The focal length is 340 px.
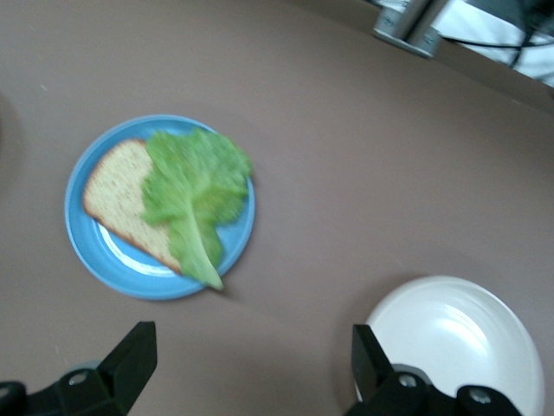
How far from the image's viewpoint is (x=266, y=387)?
358 mm

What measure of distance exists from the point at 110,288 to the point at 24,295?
90mm

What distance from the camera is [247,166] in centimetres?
35.9

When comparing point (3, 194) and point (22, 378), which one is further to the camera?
point (3, 194)

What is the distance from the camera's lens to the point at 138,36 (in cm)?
41.9

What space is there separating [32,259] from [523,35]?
667 millimetres

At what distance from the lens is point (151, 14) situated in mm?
425

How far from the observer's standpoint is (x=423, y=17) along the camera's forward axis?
1.267 ft

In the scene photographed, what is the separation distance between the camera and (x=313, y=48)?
432 mm

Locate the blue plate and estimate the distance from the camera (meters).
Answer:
(119,260), 0.356 meters

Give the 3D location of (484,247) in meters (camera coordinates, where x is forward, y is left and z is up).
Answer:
(0.400, -0.247, -0.046)

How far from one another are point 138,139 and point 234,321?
8.91 inches

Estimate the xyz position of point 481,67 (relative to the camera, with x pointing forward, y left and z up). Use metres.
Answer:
(0.442, -0.270, 0.190)

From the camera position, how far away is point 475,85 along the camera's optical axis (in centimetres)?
43.7

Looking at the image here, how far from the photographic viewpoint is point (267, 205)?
15.45 inches

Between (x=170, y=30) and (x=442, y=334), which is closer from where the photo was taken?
(x=442, y=334)

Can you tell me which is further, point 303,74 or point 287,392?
point 303,74

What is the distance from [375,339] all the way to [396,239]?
282 mm
